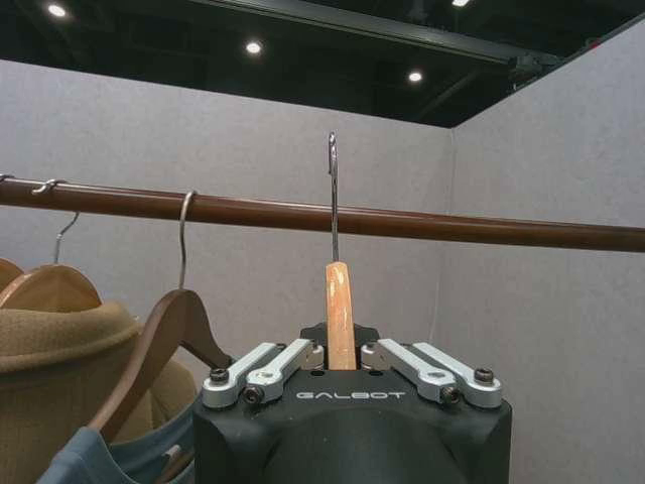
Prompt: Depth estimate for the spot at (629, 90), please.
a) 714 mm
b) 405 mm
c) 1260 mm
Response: c) 1260 mm

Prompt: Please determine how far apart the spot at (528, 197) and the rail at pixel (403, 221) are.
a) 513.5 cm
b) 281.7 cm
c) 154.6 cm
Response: c) 154.6 cm

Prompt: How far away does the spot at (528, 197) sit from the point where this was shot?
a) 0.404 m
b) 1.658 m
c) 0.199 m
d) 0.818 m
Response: b) 1.658 m

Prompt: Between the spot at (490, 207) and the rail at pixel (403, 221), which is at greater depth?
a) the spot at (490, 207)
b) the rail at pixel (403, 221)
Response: a) the spot at (490, 207)

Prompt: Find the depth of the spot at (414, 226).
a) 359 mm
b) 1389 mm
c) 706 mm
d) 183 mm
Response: a) 359 mm

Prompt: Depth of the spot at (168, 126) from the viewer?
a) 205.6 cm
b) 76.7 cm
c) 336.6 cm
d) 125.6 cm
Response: a) 205.6 cm

